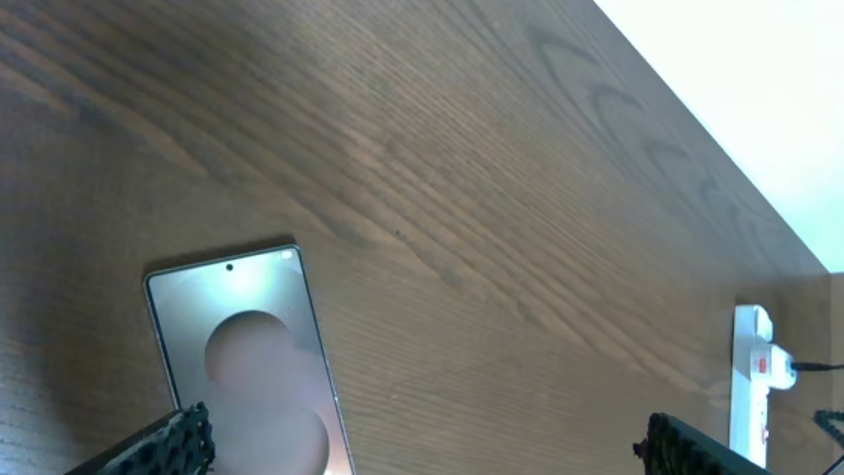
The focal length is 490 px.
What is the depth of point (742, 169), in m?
0.723
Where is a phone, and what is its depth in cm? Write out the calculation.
Position in the image: (231, 306)
Opposite edges: (209, 413), (332, 382)
Apparent span = √((332 - 209)² + (413 - 382)²) = 127 px
Real span ≈ 6.4 cm
Distance = focal length × real span / apparent span = 490 × 6.4 / 127 = 24.7 cm
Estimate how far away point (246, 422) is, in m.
0.243
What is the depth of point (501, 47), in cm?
40.8
